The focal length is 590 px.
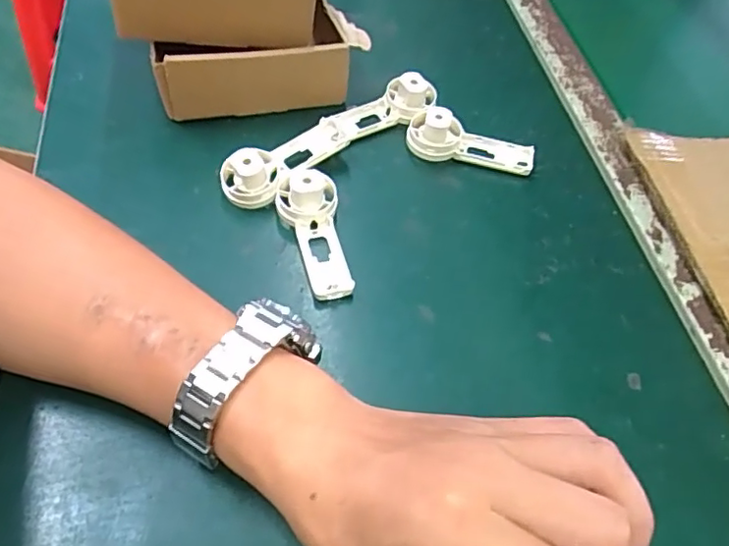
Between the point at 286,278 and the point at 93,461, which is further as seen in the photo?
the point at 286,278

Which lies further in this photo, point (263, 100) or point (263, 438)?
point (263, 100)

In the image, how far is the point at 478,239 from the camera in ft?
1.314

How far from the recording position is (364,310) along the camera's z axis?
36.4 cm

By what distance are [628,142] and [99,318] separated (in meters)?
0.396

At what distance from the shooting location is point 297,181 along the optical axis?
0.377 metres

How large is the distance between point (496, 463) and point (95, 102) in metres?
0.382

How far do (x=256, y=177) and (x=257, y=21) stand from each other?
0.105 m

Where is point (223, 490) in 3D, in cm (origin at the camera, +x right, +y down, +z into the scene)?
(-7.0, 10.8, 29.4)

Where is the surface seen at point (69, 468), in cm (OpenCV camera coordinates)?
(-14.4, 9.6, 29.0)

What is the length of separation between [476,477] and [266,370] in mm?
105

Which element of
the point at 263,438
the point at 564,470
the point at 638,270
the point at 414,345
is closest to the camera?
the point at 564,470

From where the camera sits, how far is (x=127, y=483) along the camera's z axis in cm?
29.0

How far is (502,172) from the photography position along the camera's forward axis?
0.433 meters

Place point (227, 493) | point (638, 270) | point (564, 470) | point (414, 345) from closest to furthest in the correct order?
point (564, 470) < point (227, 493) < point (414, 345) < point (638, 270)

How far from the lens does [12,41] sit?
1.639m

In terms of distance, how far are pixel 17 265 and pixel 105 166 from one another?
0.487ft

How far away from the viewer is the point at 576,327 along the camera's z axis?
1.191ft

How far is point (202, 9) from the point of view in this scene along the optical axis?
15.01 inches

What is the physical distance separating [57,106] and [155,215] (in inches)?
4.79

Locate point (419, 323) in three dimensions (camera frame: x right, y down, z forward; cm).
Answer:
(3.3, 3.1, 36.2)

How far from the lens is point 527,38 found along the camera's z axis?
0.544 metres

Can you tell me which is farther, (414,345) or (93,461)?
(414,345)
